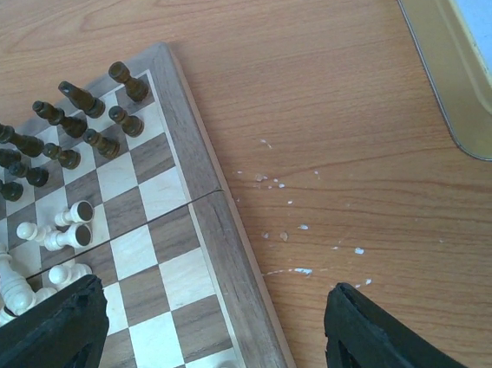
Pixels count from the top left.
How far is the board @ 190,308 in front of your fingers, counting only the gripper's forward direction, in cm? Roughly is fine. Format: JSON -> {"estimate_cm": 7}
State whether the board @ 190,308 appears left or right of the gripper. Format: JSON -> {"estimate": "left"}
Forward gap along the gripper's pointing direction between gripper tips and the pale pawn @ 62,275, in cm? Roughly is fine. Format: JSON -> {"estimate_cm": 10}
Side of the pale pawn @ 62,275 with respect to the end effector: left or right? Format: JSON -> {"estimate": "left"}
